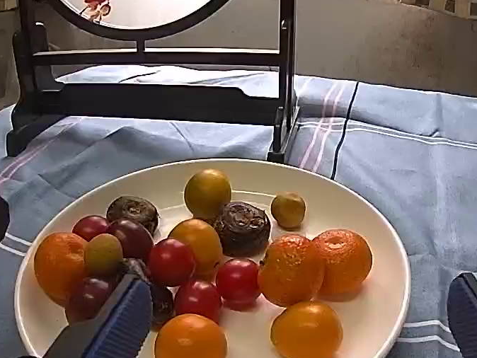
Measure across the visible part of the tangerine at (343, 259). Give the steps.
Actual span: about 4.3 cm
Endpoints: (340, 229), (348, 295)
Apparent span = sqrt((348 - 340)^2 + (295 - 229)^2) = 66 px
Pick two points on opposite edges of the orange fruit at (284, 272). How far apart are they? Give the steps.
Actual span: about 3.8 cm
Endpoints: (260, 285), (319, 256)
Apparent span = sqrt((319 - 260)^2 + (285 - 256)^2) = 66 px
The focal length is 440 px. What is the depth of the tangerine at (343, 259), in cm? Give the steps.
Depth = focal length * actual span / apparent span = 440 * 4.3 / 66 = 28.7 cm
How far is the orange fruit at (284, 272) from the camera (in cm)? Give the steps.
Depth = focal length * actual span / apparent span = 440 * 3.8 / 66 = 25.3 cm
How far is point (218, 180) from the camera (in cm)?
34.0
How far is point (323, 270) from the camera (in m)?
0.254
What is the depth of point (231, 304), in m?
0.254
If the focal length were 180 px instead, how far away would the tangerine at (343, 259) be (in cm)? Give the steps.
Depth = focal length * actual span / apparent span = 180 * 4.3 / 66 = 11.7 cm
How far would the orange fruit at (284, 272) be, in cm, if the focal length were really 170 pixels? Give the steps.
Depth = focal length * actual span / apparent span = 170 * 3.8 / 66 = 9.8 cm
